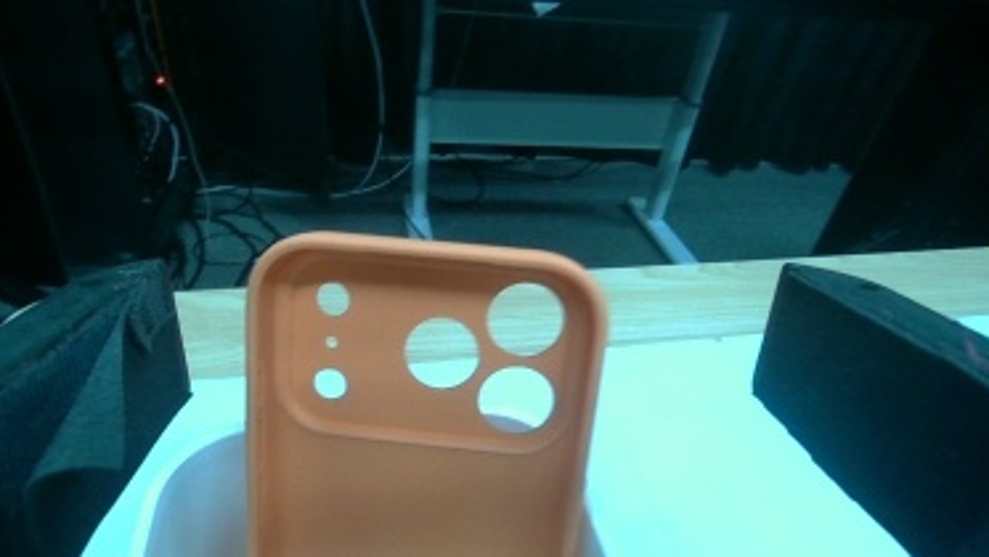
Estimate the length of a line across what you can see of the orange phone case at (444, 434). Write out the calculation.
True size ≈ 7.7 cm
Edges: (247, 434), (589, 434)
Size in pixels = 589 - 247 = 342 px
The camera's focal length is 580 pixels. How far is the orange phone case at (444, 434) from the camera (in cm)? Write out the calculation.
Distance from the camera = focal length × true size / size in pixels = 580 × 7.7 / 342 = 13.1 cm
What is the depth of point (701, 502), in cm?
24.6
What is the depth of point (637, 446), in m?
0.267
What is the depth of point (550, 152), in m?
1.813
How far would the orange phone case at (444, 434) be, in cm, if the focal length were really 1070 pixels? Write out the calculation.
Distance from the camera = focal length × true size / size in pixels = 1070 × 7.7 / 342 = 24.1 cm
